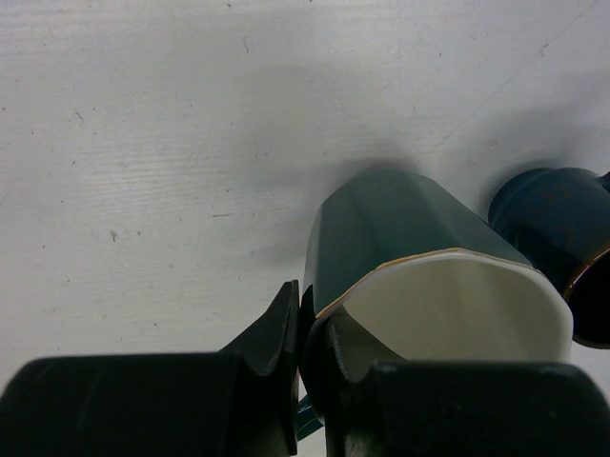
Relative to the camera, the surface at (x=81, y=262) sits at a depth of 21.5 cm.
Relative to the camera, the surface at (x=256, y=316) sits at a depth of 24.3 cm.
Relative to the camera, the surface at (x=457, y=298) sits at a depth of 14.9 cm.
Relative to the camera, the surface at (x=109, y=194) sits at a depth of 19.6 cm.
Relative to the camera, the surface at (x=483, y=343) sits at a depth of 13.9 cm.
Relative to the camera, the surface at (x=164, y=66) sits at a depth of 16.8 cm.
